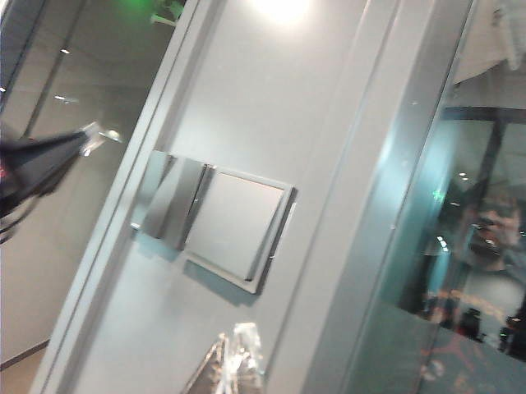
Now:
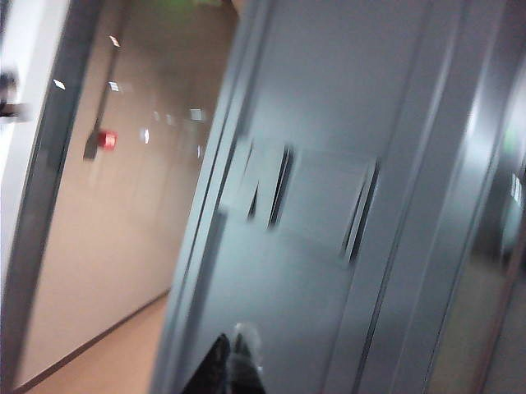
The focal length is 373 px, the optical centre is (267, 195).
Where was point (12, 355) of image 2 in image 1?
out of view
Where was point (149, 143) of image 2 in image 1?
[90, 158]
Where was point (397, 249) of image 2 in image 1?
[303, 282]
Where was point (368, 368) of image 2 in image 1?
out of view
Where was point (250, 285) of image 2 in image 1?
[148, 315]
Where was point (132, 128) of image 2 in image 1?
hidden
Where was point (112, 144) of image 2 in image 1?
hidden
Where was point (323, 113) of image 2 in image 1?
[246, 134]
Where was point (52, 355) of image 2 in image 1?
out of view
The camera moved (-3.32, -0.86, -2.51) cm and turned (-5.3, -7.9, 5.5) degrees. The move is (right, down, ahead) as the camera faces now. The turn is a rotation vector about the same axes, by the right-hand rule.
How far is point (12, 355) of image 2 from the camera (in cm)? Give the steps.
Match in image 1: out of view, so can't triangulate
Depth ≈ 147.5 cm
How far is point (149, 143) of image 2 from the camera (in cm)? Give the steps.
Match in image 1: (90, 158)
Lens distortion: small
Without the rotation = (90, 158) rotated by (5.3, 7.9, -5.5) degrees = (144, 140)
Shift in x = 144 - 149 = -5 px, too small to triangulate
Depth ≈ 179.4 cm
